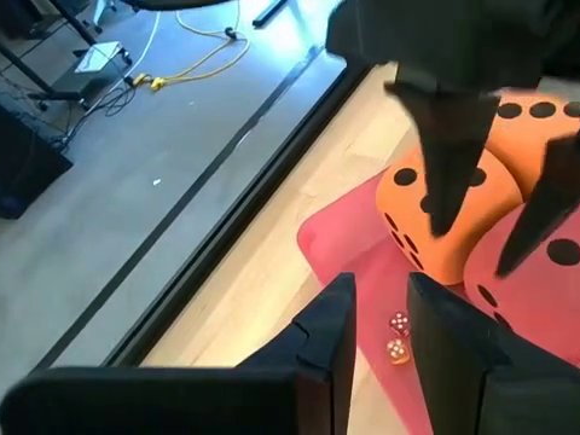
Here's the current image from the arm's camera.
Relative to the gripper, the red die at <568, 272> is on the right.
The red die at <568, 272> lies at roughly 216 mm from the camera.
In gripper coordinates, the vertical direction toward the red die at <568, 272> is down.
